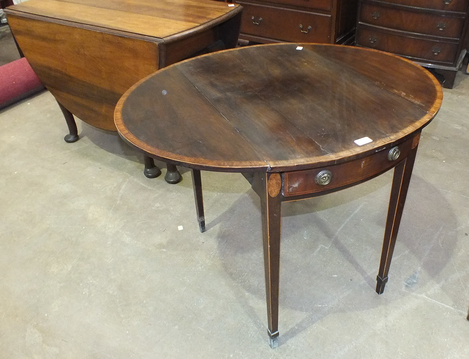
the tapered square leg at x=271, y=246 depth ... 2.08m.
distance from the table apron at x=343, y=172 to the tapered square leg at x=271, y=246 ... 0.35m.
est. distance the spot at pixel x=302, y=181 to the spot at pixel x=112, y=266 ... 1.20m.
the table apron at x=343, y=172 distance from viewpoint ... 1.95m.
